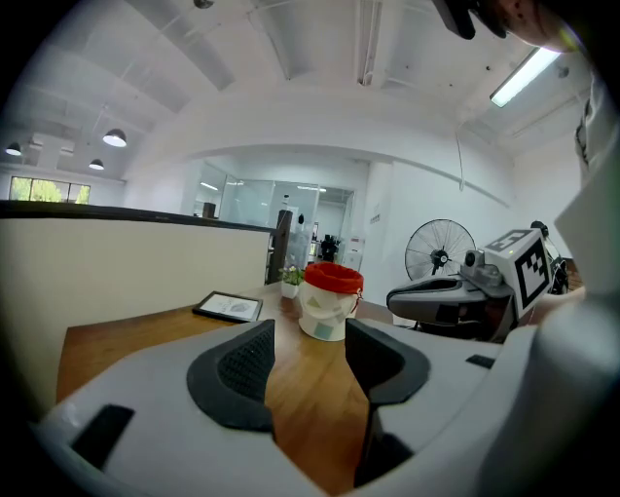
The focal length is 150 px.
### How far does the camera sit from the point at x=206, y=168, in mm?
2867 millimeters

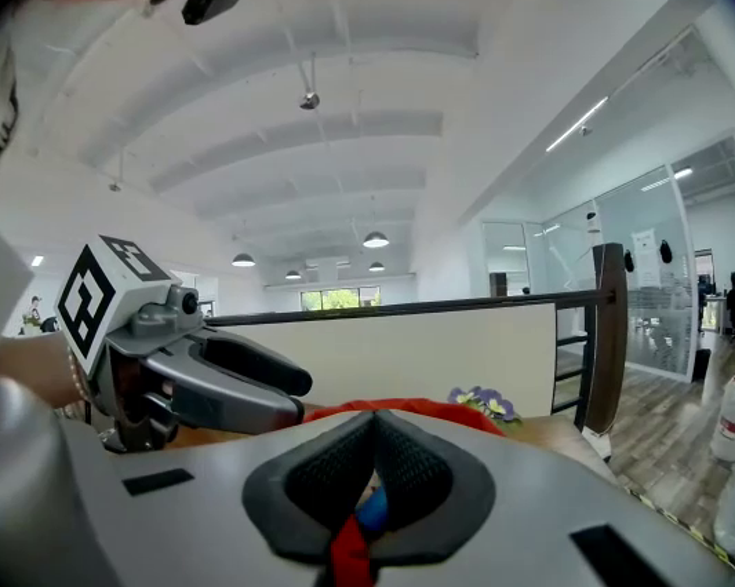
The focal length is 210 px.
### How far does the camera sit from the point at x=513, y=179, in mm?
1658 millimeters

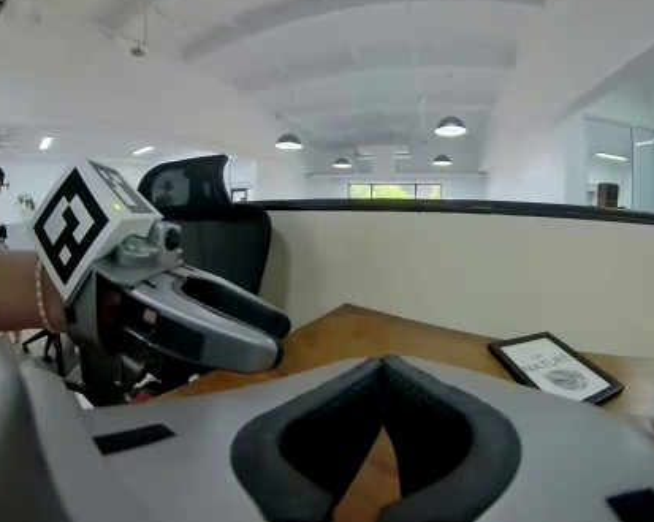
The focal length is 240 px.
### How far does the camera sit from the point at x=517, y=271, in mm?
460 millimeters

